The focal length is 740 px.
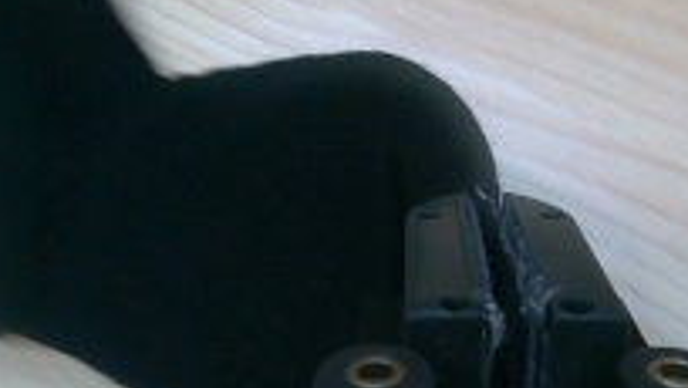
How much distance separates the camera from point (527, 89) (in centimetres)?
22.2

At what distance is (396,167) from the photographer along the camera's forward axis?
211 millimetres

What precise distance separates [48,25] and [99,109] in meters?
0.04

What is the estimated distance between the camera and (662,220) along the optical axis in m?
0.19

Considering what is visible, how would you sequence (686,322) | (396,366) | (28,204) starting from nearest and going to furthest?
(396,366) < (686,322) < (28,204)

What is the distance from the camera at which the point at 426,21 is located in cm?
24.1

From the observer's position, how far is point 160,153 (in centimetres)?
23.3

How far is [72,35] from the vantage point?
0.862 feet

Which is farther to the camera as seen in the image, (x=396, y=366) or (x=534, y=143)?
(x=534, y=143)

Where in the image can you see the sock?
(237,261)

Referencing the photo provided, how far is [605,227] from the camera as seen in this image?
7.74 inches

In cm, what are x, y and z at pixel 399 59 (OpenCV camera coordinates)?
(1.8, -4.2, 23.3)

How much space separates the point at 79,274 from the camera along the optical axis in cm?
22.0

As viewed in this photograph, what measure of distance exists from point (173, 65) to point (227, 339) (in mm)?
100

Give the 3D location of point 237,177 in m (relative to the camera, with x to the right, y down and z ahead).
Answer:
(-0.031, -0.005, 0.225)

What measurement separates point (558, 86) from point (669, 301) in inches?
2.91

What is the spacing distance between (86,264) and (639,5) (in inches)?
7.38

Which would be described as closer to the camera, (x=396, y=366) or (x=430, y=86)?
(x=396, y=366)
